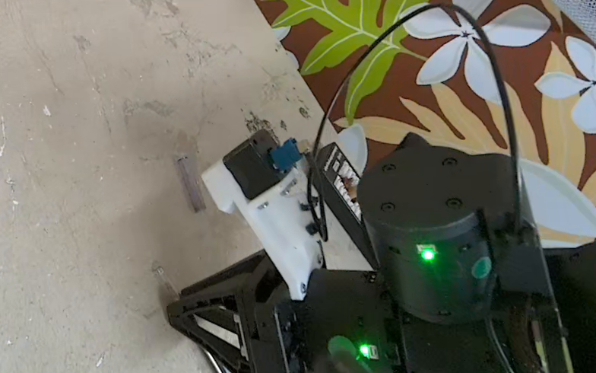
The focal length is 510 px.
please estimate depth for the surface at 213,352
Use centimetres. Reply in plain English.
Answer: From the lens, the surface at 213,352 is about 36.9 cm away.
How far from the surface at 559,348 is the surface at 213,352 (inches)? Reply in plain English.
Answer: The distance of the surface at 213,352 from the surface at 559,348 is about 7.5 in.
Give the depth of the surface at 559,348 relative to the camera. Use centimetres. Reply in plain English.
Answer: From the viewpoint of this photo, the surface at 559,348 is 29.1 cm away.
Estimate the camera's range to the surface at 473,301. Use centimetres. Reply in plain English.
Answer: The z-distance from the camera to the surface at 473,301 is 28.4 cm.
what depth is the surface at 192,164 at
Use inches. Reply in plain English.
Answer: In camera coordinates, the surface at 192,164 has a depth of 18.7 in.
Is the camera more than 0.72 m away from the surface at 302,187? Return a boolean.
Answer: False
